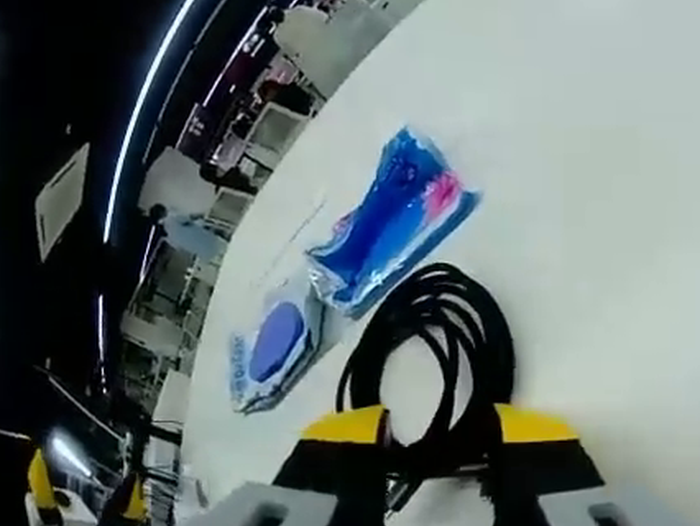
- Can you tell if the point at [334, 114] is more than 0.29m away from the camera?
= yes
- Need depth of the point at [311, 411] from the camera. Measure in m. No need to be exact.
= 0.25
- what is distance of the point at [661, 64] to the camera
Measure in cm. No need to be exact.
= 10
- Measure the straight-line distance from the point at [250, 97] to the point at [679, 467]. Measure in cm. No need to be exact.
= 371
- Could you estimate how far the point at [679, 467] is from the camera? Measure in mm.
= 53
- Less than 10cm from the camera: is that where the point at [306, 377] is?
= no
